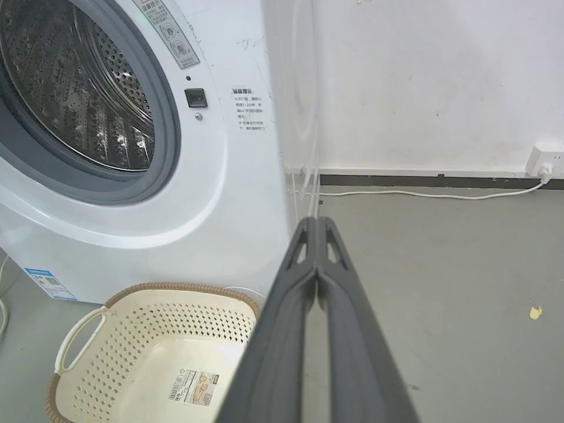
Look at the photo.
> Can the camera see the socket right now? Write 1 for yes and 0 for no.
1
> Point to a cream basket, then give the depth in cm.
column 157, row 329, 60.7 cm
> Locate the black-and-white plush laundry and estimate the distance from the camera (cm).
I don't see the black-and-white plush laundry anywhere in the frame.
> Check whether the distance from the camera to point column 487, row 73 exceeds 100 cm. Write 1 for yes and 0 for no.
0
